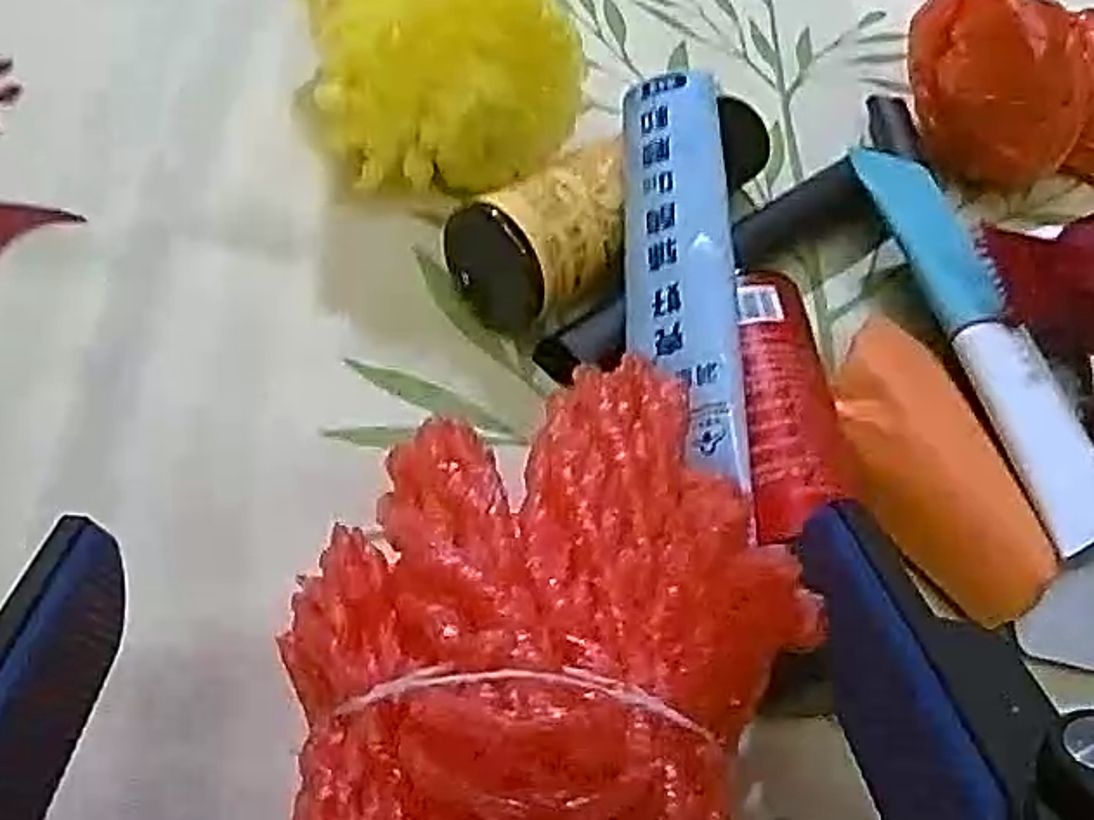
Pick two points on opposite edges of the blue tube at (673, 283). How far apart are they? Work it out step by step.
Actual size ≈ 1.7 cm
Edges: (626, 287), (733, 279)
Apparent size = √((733 − 626)² + (287 − 279)²) = 107 px
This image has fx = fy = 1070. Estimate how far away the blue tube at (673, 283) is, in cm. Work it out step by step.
Distance = focal length × actual size / apparent size = 1070 × 1.7 / 107 = 17.0 cm
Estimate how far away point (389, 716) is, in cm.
9.6
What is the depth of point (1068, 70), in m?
0.207
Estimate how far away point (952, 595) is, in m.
0.150
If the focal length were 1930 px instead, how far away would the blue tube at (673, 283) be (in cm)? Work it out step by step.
Distance = focal length × actual size / apparent size = 1930 × 1.7 / 107 = 30.7 cm
